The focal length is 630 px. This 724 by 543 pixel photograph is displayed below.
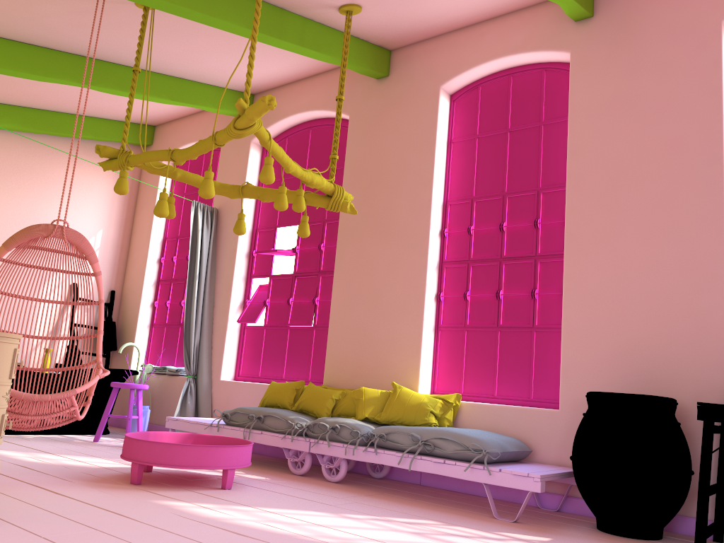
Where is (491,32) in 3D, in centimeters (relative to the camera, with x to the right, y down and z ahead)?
(116, -222, 565)

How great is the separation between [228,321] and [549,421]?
3.83 meters

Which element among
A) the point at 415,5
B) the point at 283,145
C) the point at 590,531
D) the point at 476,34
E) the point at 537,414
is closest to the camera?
the point at 590,531

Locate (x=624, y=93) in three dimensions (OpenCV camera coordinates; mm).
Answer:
(2007, -1414, 4791)

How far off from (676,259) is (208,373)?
490 cm

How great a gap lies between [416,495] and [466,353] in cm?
136

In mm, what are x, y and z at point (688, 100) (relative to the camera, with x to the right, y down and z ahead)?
(2339, -1281, 4495)

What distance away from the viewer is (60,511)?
3.09 meters

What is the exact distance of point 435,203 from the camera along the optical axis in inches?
226

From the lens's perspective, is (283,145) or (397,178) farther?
(283,145)

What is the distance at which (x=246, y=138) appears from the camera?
7.52 m

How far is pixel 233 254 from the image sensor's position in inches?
285

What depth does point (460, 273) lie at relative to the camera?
5611mm

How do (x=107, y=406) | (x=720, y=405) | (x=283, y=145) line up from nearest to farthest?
1. (x=720, y=405)
2. (x=107, y=406)
3. (x=283, y=145)

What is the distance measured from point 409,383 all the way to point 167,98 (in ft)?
12.8

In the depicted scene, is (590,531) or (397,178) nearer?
(590,531)

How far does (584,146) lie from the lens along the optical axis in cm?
491

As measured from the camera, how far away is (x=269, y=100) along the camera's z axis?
3632mm

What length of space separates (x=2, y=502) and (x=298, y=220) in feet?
14.4

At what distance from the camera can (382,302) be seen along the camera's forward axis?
228 inches

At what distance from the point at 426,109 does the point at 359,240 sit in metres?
1.39

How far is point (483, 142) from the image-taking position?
18.8 feet

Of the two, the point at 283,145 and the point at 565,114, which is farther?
the point at 283,145
